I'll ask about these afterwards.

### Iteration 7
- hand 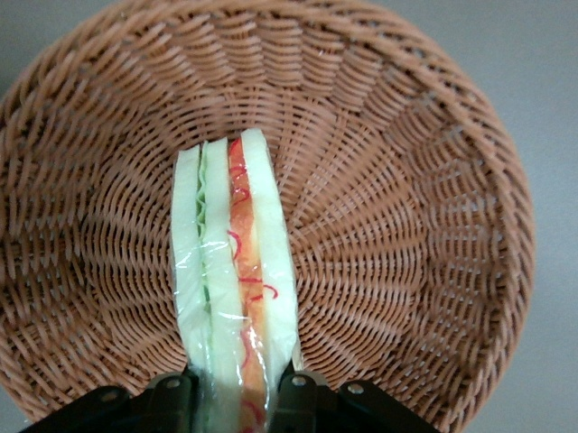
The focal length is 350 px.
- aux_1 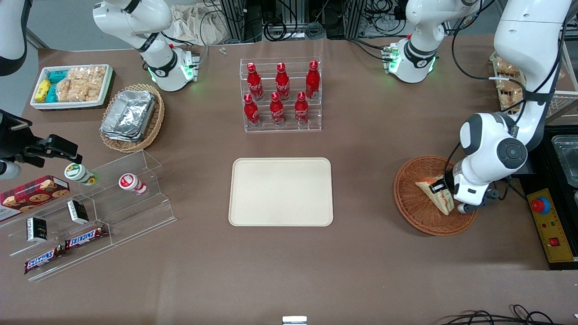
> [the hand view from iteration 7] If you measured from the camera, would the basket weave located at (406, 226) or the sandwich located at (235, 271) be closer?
The sandwich sits closer.
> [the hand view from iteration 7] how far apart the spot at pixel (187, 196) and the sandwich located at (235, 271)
Around 4.6 cm, point to point.

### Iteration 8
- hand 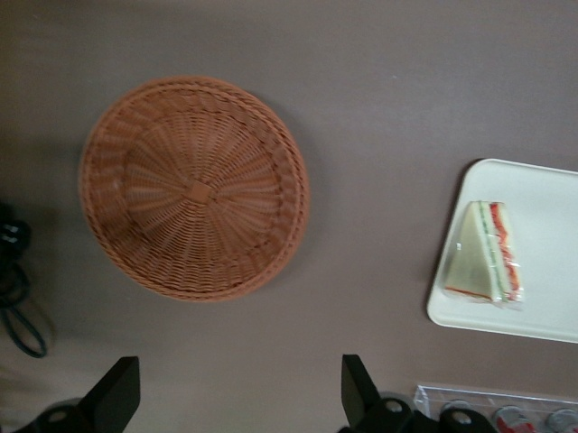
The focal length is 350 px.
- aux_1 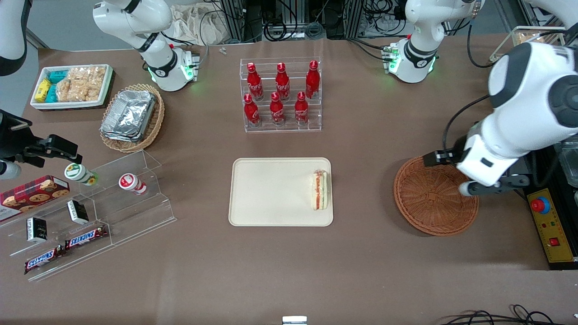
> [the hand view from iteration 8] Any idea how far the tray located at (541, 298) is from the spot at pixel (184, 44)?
Roughly 64.4 cm.
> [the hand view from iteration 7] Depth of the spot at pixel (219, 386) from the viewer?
About 12.5 cm.
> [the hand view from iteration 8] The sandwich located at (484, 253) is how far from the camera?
It's roughly 46.1 cm from the lens.
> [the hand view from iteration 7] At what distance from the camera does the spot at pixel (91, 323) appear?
Approximately 22.6 cm.
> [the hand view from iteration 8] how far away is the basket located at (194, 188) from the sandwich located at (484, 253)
About 39.9 cm, straight-line.
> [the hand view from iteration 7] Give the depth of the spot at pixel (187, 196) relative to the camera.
About 16.1 cm from the camera.
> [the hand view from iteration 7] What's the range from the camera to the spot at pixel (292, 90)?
Depth: 19.8 cm.
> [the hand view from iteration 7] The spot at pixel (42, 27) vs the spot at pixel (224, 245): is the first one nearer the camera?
no
